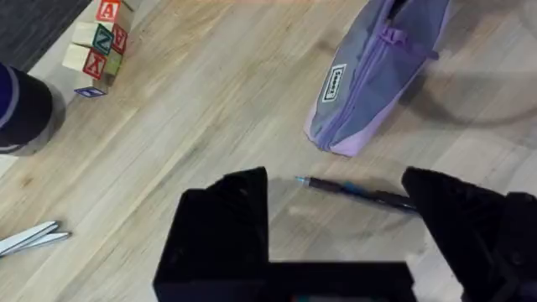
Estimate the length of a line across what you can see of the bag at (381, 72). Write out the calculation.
Actual span ~ 7.5 cm
Edge pixels: (340, 47), (405, 87)
Span in pixels = sqrt((405 - 340)**2 + (87 - 47)**2) = 76 px
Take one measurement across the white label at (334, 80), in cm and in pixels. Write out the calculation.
Actual span ~ 3.8 cm
Edge pixels: (328, 101), (339, 64)
Span in pixels = sqrt((339 - 328)**2 + (101 - 64)**2) = 39 px
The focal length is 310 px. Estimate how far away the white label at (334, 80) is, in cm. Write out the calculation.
Distance from the camera = focal length * actual span / span in pixels = 310 * 3.8 / 39 = 30.2 cm
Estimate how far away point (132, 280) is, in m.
0.374
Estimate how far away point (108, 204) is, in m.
0.395
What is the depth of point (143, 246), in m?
0.378
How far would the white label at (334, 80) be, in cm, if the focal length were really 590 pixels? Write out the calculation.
Distance from the camera = focal length * actual span / span in pixels = 590 * 3.8 / 39 = 57.5 cm
